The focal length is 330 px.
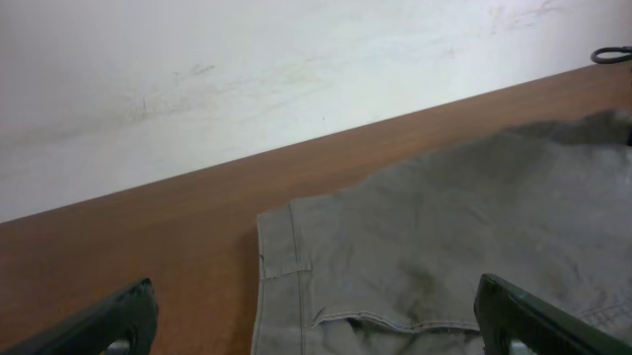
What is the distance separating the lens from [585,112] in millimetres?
524

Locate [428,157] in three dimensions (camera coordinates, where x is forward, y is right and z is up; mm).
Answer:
(421, 144, 25)

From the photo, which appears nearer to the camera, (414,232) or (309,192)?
(414,232)

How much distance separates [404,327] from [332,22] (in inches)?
19.38

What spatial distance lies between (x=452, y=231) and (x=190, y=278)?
0.284 metres

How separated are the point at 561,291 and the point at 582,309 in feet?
0.055

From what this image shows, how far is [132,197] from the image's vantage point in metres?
0.577

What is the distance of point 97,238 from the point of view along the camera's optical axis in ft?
1.585

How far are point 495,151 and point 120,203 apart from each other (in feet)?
1.930

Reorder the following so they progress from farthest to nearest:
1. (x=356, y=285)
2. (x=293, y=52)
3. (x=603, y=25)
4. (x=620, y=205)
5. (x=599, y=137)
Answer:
(x=603, y=25) → (x=293, y=52) → (x=599, y=137) → (x=620, y=205) → (x=356, y=285)

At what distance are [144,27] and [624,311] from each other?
63.8 centimetres

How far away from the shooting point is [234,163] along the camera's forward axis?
614 millimetres

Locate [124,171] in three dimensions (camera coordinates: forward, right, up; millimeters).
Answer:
(595, -347, 10)

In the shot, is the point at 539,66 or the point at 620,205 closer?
the point at 620,205

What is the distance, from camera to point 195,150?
605 mm

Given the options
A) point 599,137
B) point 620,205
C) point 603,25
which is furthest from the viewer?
point 603,25

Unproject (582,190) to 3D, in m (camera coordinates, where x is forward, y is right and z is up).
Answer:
(0.328, 0.270, -0.013)

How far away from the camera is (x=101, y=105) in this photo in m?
0.539

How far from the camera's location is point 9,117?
519 millimetres

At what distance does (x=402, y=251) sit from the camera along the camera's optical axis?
30.3cm

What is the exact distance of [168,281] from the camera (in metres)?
0.371

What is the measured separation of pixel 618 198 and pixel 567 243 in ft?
0.308

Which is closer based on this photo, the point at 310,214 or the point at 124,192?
the point at 310,214
